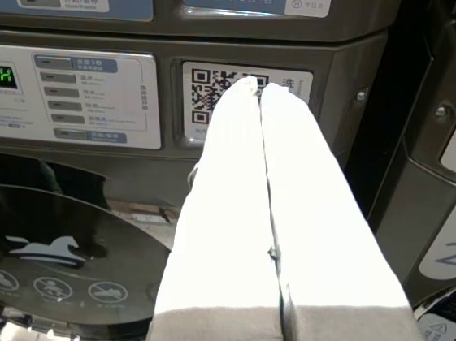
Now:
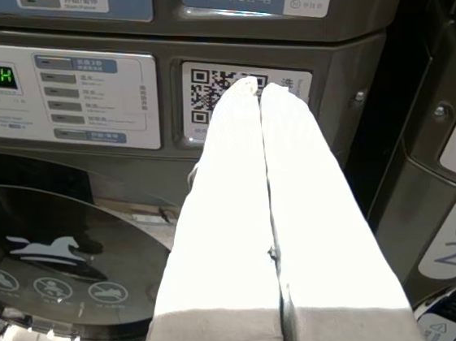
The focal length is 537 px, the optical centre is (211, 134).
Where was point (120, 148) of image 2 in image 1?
[121, 148]
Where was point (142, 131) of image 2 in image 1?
[143, 131]
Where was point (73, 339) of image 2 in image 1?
[73, 339]
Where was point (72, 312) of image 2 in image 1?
[72, 312]
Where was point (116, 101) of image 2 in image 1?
[117, 100]
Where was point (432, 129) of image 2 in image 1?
[433, 129]
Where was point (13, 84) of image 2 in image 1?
[13, 84]
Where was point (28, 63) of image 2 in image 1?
[28, 63]
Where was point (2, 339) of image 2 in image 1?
[1, 339]
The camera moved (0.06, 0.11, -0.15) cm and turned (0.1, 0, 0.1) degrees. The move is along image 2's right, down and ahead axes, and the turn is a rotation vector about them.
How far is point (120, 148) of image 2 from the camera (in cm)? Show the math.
Same point in image 1: (121, 148)
Lens distortion: small
Without the rotation = (121, 148) rotated by (-0.1, 0, -0.1) degrees = (121, 149)
Shift in x = 121 − 120 = 1 px, too small to triangulate
Estimated depth ≈ 47.2 cm
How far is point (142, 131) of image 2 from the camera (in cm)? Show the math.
Same point in image 1: (143, 131)
Lens distortion: small
Without the rotation = (143, 131) rotated by (-0.1, 0, -0.1) degrees = (143, 132)
Shift in x = 143 − 142 = 1 px, too small to triangulate
Estimated depth ≈ 45.5 cm
